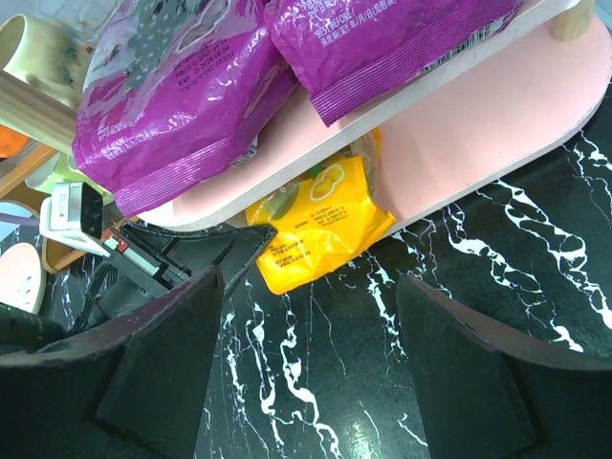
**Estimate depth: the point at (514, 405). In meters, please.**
The point at (514, 405) sits 0.063 m from the camera.

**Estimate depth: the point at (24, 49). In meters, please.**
The point at (24, 49) sits 0.368 m from the camera.

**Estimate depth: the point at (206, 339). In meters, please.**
The point at (206, 339) sits 0.132 m from the camera.

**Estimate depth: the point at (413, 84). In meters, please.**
The point at (413, 84) sits 0.196 m from the camera.

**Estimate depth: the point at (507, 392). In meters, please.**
The point at (507, 392) sits 0.066 m from the camera.

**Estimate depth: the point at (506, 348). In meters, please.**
The point at (506, 348) sits 0.075 m from the camera.

